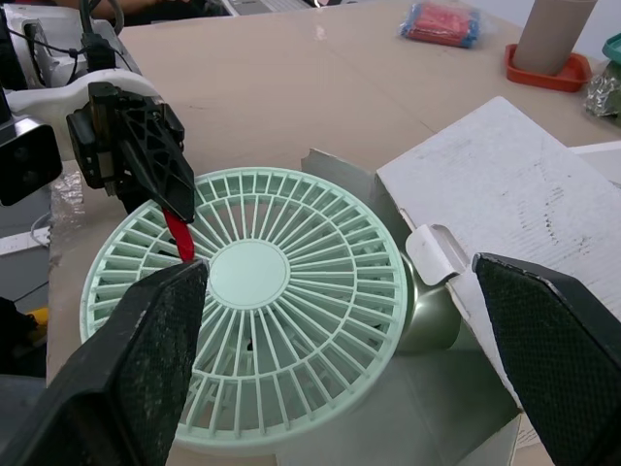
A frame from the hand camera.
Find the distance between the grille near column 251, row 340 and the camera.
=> 0.147 m
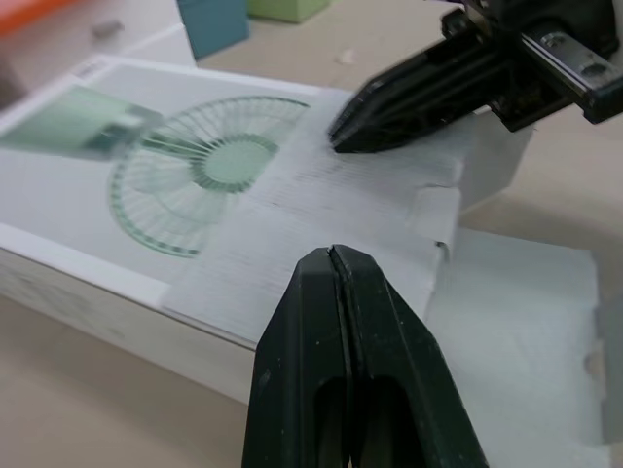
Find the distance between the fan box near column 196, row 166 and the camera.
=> 0.170 m
